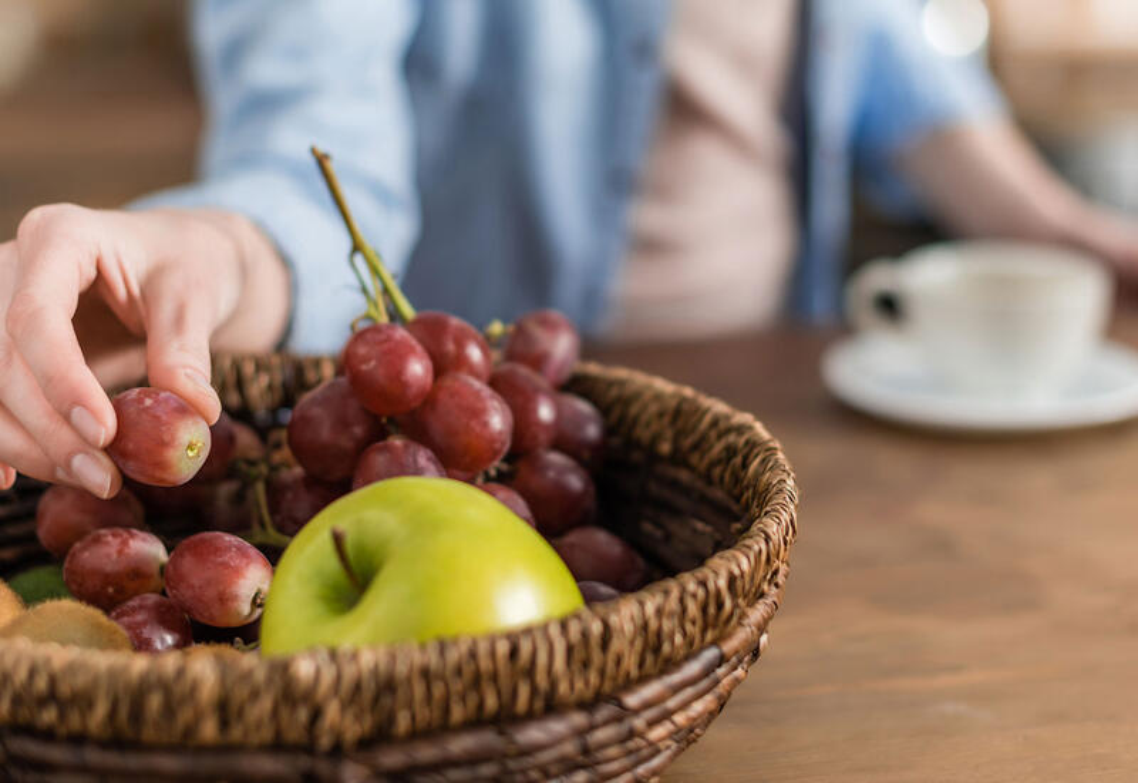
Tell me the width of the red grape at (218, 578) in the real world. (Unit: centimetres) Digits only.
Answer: 2.2
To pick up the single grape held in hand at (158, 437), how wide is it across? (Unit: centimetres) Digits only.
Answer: 2.3
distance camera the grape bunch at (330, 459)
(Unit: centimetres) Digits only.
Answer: 48.5
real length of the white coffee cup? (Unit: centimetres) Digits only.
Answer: 11.2
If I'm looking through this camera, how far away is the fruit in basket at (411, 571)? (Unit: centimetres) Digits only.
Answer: 39.3
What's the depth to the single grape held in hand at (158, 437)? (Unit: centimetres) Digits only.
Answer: 44.7
